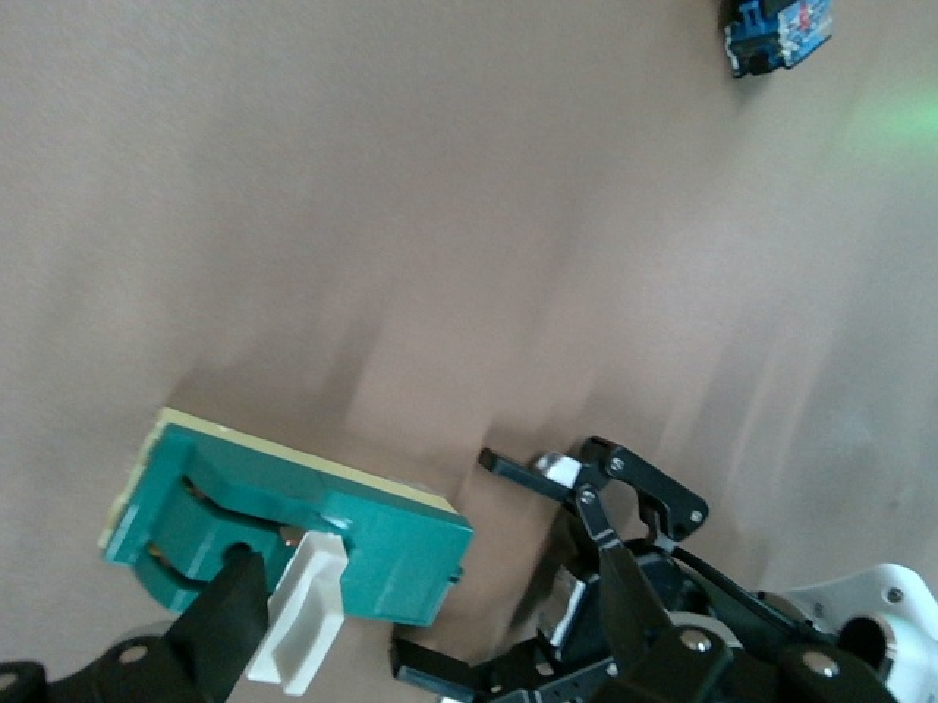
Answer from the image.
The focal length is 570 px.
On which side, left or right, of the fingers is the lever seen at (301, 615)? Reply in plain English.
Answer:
In this image, the lever seen at (301, 615) sits on the gripper's left.
